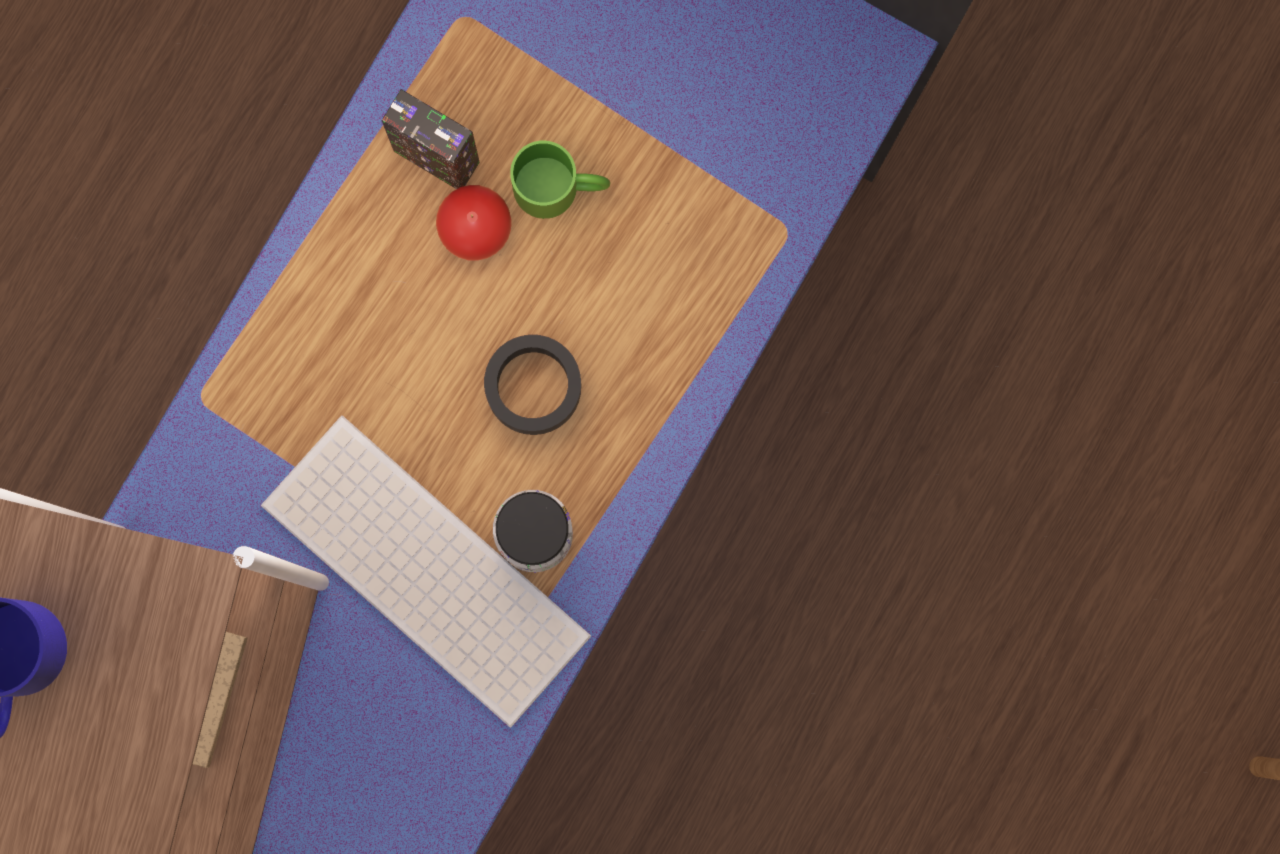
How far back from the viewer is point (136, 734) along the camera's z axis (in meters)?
2.275

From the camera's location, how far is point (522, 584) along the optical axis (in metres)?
2.910

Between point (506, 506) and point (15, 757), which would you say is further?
point (506, 506)

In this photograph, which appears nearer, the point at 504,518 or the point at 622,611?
the point at 504,518

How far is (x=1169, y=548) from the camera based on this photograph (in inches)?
148.21

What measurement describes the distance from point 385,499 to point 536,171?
0.393 meters

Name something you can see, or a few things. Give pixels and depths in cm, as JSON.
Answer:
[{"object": "keyboard", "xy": [426, 571], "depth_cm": 290.9}, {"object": "mug", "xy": [549, 179], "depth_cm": 296.0}]

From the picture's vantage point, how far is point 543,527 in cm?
280.7

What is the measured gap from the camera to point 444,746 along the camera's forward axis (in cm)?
290.7

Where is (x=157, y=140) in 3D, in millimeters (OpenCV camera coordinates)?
(-673, -400, 3795)

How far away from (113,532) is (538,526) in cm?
61.8

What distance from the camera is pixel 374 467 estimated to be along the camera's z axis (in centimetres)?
291.9

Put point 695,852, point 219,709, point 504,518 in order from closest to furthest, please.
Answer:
point 219,709 < point 504,518 < point 695,852

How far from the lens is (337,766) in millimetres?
2903

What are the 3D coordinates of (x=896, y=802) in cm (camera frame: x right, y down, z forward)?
(35.1, 51.4, 372.7)

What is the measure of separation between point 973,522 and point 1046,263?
37.7cm

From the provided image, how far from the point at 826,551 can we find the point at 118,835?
165.1 cm

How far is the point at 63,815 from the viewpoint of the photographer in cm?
226.8
